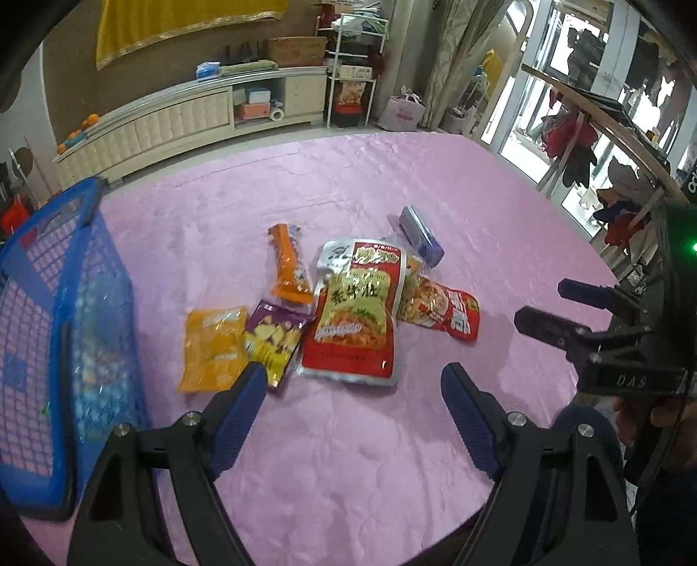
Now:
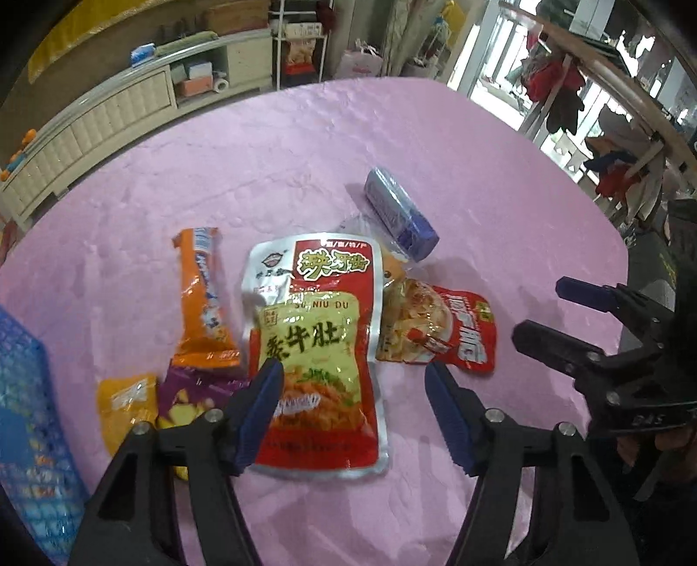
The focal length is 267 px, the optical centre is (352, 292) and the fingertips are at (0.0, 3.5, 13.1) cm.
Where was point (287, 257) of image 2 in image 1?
[349, 249]
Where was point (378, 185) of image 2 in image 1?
[408, 217]
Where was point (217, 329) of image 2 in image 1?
[302, 280]
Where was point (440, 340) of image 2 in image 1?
[439, 314]
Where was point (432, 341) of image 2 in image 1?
[434, 313]
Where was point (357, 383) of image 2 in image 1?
[385, 322]
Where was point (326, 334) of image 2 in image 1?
[370, 291]
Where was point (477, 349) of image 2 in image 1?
[464, 324]
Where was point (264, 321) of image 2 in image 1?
[332, 281]
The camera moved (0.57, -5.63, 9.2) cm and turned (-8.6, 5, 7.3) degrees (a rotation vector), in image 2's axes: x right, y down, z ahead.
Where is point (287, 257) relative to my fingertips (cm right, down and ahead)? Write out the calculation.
Same point in image 1: (349, 249)
Lens distortion: small
Without the rotation = (349, 249) rotated by (8.6, -5, -7.3) degrees = (317, 209)
Shift in y = 209 - 257 = -48 px
Pixels from centre = 209 - 292 = -83 px
Depth = (focal length * move down - pixels from centre * move ahead) / shift = (267 * (-5.63) - (-83) * 9.2) / (-48) = (-1503.21 - (-763.6)) / (-48) = -739.61 / (-48) = 15.4 cm
Right of the camera ≈ -3.9 cm
Down from the camera ≈ -2.1 cm
Offset = (right, down, depth) - fingertips = (-3.9, -2.1, 15.4) - (0.0, 3.5, 13.1) = (-3.9, -5.6, 2.3) cm
Between the fingers? no
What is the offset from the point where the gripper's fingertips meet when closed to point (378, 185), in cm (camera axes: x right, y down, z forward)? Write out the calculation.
Same point in image 1: (408, 217)
Lens distortion: small
Without the rotation = (408, 217) rotated by (8.6, -5, -7.3) degrees = (374, 167)
Shift in y = 167 - 185 = -18 px
Pixels from centre = 167 - 292 = -125 px
Depth = (focal length * move down - pixels from centre * move ahead) / shift = (267 * (-5.63) - (-125) * 9.2) / (-18) = (-1503.21 - (-1150)) / (-18) = -353.21 / (-18) = 19.6 cm
Right of the camera ≈ 2.0 cm
Down from the camera ≈ -8.3 cm
Offset = (right, down, depth) - fingertips = (2.0, -8.3, 19.6) - (0.0, 3.5, 13.1) = (2.0, -11.8, 6.5) cm
Between the fingers? no
